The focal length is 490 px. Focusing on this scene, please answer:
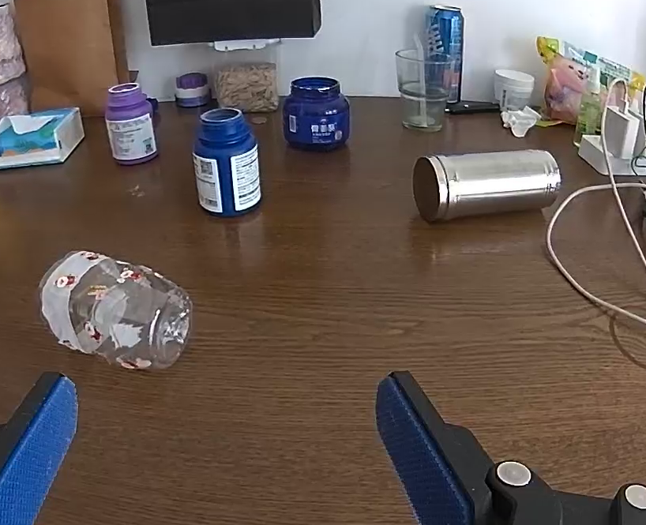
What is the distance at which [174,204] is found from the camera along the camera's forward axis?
0.499 meters

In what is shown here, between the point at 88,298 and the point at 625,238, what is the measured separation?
516mm

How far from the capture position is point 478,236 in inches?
17.90

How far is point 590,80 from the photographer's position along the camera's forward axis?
1.959 ft

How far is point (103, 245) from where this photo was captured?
17.09 inches

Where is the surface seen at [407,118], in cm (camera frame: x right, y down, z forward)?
(12.9, -20.6, 68.2)

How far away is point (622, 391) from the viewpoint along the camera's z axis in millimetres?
297

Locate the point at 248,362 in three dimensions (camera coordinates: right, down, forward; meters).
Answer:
(-0.050, 0.069, 0.324)

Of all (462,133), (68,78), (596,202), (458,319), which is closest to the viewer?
(458,319)

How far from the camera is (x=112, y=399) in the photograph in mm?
290

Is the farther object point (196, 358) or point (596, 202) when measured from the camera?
point (596, 202)

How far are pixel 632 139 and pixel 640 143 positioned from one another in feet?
0.055

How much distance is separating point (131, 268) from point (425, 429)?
259 mm

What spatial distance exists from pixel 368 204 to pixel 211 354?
0.247 metres

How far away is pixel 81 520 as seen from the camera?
0.217 meters

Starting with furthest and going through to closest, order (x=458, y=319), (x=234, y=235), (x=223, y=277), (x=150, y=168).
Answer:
(x=150, y=168) → (x=234, y=235) → (x=223, y=277) → (x=458, y=319)

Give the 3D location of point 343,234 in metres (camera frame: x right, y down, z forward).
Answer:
(0.020, -0.026, 0.456)

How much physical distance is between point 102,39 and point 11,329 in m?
0.574

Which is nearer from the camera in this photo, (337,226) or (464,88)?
(337,226)

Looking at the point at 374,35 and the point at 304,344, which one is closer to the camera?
the point at 304,344

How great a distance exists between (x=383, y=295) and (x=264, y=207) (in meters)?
0.176

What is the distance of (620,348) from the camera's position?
13.01 inches

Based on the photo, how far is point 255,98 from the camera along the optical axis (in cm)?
72.2
